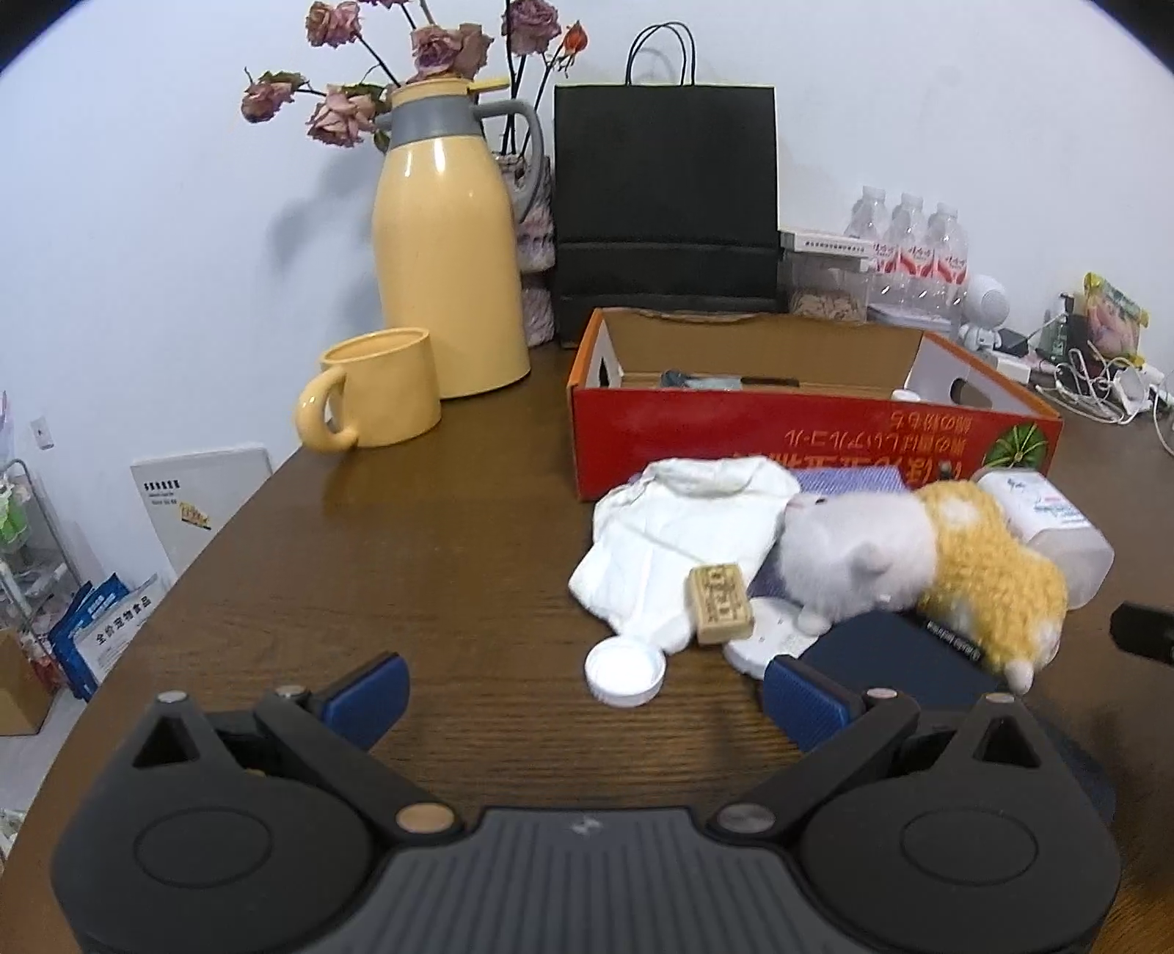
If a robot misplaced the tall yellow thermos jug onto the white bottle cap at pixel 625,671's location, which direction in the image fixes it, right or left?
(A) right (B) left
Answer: B
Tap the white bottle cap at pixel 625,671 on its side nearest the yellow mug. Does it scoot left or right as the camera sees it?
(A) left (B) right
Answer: B
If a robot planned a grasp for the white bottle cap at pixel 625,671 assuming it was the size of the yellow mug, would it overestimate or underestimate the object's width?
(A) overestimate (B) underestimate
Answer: A
